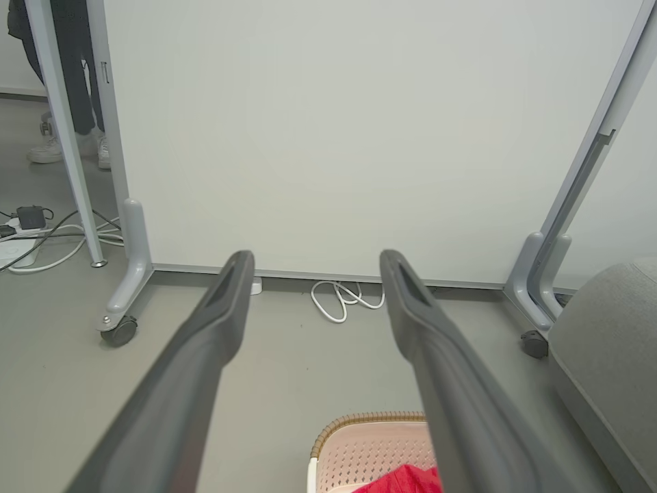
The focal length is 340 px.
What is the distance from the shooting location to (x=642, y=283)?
50.7 centimetres

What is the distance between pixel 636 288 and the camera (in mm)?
510

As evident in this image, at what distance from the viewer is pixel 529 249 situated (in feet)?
2.78

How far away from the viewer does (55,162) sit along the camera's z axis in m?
1.48

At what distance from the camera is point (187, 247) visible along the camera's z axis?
790 mm

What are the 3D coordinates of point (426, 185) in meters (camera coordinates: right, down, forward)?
(0.218, -0.136, 0.741)

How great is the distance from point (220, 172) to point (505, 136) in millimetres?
605

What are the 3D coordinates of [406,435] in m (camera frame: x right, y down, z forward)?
(0.109, 0.264, 0.471)

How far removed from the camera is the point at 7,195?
3.856 feet

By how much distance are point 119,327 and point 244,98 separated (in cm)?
52.0

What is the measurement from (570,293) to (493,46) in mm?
722

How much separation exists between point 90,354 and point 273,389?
0.38 meters

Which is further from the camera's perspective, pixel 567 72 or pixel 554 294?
pixel 554 294

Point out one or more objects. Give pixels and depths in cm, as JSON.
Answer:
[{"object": "basket", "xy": [361, 452], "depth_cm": 47.3}]

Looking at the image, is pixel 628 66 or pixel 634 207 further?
pixel 634 207

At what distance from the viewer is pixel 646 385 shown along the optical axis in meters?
0.46

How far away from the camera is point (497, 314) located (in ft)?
3.01

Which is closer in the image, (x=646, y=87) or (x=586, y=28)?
(x=586, y=28)
